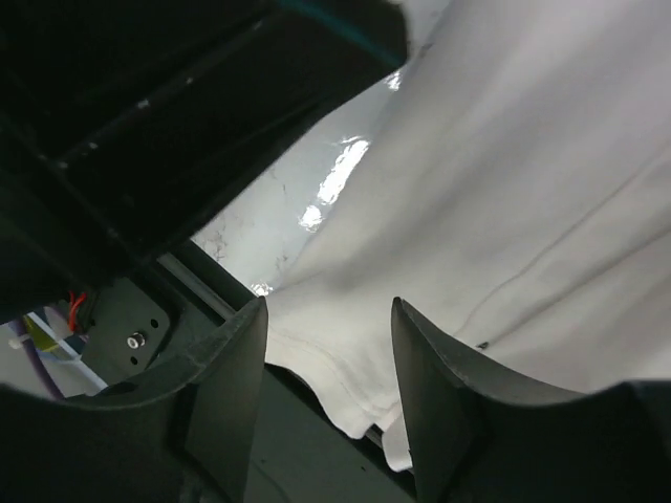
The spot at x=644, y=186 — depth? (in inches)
6.1 in
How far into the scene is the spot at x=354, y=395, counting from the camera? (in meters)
0.230 m
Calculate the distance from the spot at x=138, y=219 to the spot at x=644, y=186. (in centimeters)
17.4 cm
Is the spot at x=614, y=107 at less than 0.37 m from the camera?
yes
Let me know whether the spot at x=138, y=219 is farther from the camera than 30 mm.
yes
